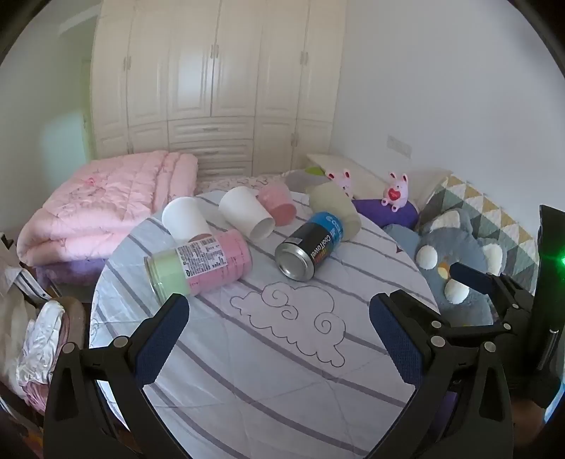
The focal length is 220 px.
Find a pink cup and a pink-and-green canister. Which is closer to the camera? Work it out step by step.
Pink cup: pixel (277, 202), depth ≈ 38.9 cm
Pink-and-green canister: pixel (200, 263), depth ≈ 24.0 cm
Comparison: 24.0 < 38.9
Closer to the camera: pink-and-green canister
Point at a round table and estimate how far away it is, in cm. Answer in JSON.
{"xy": [268, 371], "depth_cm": 19.4}
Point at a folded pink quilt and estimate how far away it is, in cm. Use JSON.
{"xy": [102, 208], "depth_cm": 66.8}
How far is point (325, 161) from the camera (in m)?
1.631
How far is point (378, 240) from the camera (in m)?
0.404
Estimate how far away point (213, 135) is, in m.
1.757
